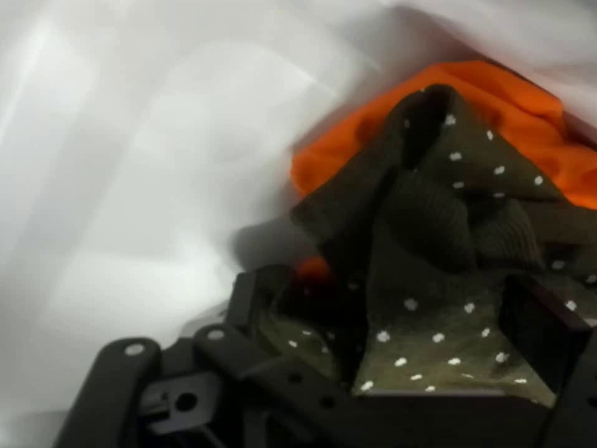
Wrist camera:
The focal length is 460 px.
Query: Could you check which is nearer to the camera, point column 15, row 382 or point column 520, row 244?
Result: point column 520, row 244
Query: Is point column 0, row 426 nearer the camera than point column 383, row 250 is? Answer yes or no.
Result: no
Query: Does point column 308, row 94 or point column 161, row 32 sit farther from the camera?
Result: point column 308, row 94
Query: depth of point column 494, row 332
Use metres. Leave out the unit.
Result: 0.152
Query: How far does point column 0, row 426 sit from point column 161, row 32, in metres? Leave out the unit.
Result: 0.192
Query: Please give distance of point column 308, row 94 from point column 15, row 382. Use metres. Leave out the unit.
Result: 0.178
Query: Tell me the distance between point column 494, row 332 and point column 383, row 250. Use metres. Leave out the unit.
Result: 0.046
